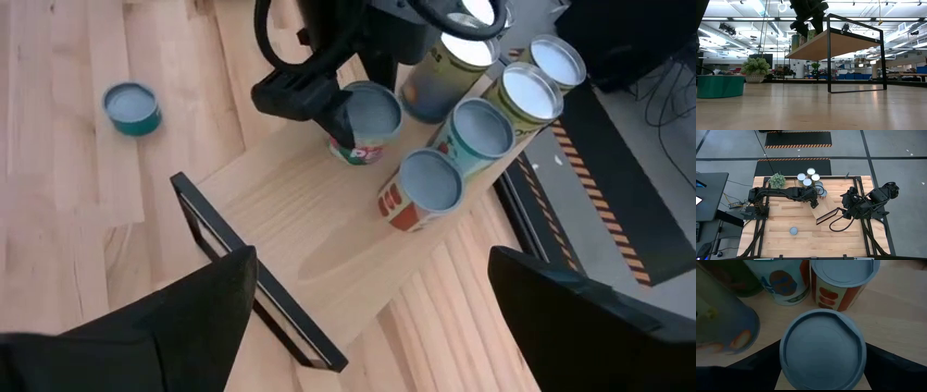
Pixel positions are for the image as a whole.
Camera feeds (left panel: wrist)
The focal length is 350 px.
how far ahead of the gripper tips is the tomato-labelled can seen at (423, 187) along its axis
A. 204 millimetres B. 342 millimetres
A
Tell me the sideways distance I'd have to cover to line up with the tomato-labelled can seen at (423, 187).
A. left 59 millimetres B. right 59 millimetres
B
